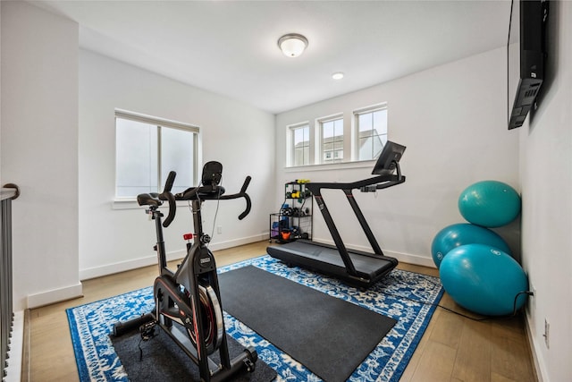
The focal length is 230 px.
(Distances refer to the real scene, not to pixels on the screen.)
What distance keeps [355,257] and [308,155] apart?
2.38 metres

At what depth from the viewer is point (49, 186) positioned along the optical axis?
2.16m

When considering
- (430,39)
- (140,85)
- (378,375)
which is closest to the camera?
(378,375)

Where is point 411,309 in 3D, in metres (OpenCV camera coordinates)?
(1.11, 1.05, 2.01)

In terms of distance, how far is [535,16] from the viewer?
1148 mm

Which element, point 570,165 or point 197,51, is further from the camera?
point 197,51

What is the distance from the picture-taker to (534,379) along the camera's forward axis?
128 centimetres

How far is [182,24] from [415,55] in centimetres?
271

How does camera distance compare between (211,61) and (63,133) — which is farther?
(211,61)

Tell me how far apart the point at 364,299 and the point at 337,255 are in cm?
83

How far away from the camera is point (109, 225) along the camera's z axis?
2.91 m

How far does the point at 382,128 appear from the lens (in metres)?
3.74

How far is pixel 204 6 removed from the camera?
6.83 ft

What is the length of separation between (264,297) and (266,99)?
347 cm

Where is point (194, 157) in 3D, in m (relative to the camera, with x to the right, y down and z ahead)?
(-1.57, -0.58, 3.91)

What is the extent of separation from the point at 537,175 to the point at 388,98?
244 centimetres

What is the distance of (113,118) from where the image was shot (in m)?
2.93

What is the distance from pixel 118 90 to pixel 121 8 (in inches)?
45.7

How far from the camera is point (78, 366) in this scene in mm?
1382

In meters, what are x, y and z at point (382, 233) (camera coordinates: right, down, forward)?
(1.51, 0.66, 3.58)

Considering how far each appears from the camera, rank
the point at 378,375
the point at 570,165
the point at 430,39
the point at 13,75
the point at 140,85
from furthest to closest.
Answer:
1. the point at 140,85
2. the point at 430,39
3. the point at 13,75
4. the point at 378,375
5. the point at 570,165

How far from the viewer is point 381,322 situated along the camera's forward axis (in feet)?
5.98

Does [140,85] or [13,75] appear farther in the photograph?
[140,85]
